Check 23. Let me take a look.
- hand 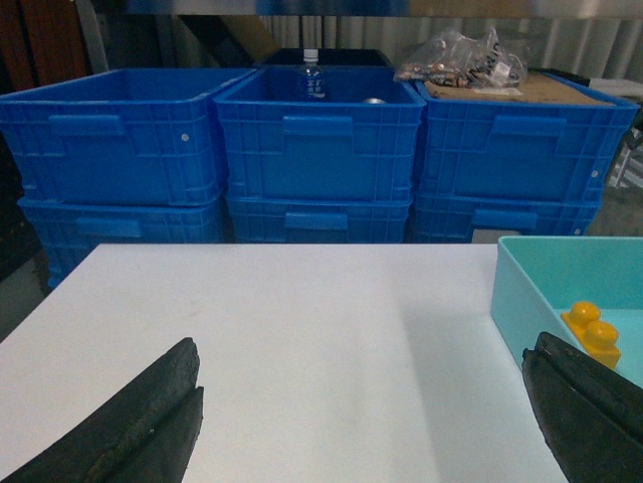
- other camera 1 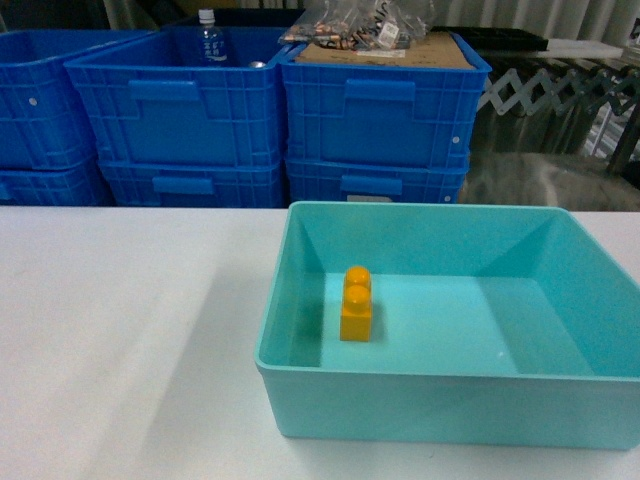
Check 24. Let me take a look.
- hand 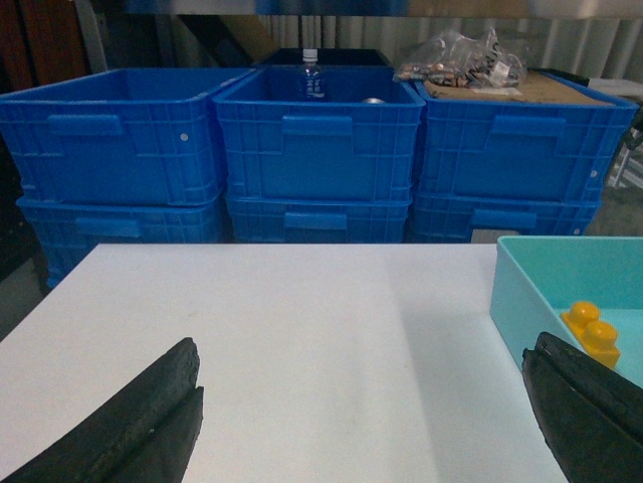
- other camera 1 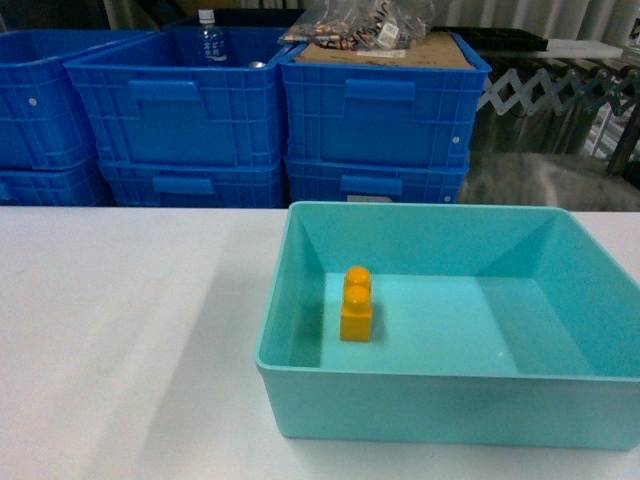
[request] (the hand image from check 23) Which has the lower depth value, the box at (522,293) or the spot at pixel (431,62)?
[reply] The closer one is the box at (522,293).
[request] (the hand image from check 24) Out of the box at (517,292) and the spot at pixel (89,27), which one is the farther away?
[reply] Farther: the spot at pixel (89,27)
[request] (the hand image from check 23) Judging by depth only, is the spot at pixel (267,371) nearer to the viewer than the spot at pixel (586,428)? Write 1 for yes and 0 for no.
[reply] 0
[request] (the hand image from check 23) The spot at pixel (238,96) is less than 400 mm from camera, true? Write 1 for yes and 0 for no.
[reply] 0
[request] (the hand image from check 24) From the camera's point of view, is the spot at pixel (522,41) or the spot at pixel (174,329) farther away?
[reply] My answer is the spot at pixel (522,41).
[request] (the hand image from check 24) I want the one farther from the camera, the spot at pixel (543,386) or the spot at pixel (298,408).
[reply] The spot at pixel (298,408) is the farther one.
